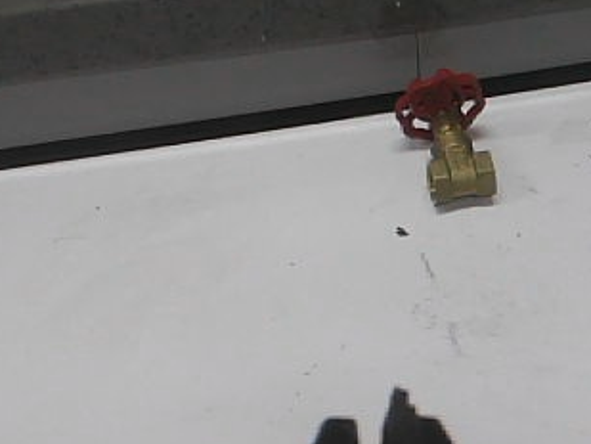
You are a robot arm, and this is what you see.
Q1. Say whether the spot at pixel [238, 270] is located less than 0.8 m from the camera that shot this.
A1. yes

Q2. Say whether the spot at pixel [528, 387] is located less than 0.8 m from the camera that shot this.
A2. yes

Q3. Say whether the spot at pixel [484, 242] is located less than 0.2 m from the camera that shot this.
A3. no

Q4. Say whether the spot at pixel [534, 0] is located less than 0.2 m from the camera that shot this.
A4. no

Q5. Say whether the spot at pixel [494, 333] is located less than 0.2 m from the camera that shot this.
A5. no

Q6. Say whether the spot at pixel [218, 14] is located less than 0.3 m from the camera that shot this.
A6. no

